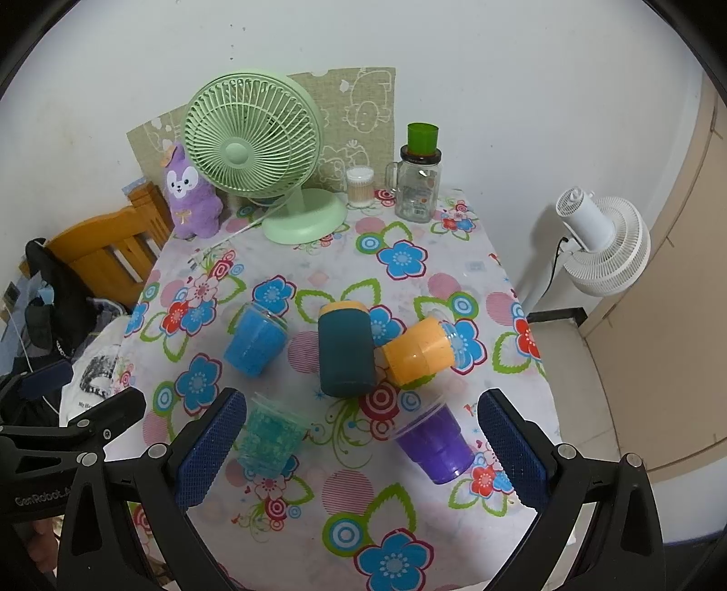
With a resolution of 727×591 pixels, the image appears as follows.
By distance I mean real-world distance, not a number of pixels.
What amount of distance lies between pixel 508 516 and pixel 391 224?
50.9 centimetres

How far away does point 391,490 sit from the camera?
0.865 feet

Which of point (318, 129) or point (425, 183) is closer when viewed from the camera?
point (318, 129)

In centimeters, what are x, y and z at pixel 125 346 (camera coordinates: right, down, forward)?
(-44.5, 6.8, 38.3)

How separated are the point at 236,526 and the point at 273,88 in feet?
1.720

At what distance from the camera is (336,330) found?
0.325 metres

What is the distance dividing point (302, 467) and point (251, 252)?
1.262 ft

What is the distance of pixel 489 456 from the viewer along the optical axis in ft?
0.901

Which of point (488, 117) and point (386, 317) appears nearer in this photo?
point (386, 317)

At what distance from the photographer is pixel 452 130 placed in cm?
48.3

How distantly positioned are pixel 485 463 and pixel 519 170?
2.129 feet

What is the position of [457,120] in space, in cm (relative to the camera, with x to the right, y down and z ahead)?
(20.1, -39.9, 46.1)

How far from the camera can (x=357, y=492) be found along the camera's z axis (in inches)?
10.42

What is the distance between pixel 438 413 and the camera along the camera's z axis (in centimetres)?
24.7

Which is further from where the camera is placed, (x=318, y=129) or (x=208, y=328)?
(x=208, y=328)

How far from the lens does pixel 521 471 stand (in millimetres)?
68

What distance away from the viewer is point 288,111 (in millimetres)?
270

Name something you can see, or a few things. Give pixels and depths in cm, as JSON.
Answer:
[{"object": "purple cup", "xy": [436, 443], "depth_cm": 23.8}, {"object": "teal cup", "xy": [269, 437], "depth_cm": 24.9}, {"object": "orange cup", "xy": [420, 350], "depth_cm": 30.0}, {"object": "blue cup", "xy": [256, 340], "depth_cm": 32.2}]
